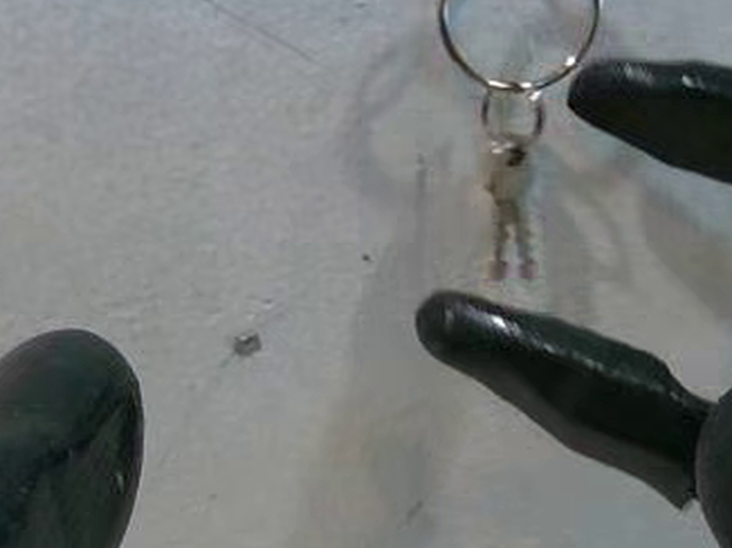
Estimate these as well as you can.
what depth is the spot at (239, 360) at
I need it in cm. Estimated at 27.9 cm.
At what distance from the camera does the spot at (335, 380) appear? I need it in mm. I'd say 286 mm.
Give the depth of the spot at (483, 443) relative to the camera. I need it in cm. It's roughly 30.2 cm from the lens.
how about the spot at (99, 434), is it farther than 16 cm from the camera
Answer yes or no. No
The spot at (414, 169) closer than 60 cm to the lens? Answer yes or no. Yes
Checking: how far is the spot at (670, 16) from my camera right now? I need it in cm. Roughly 26.2 cm.
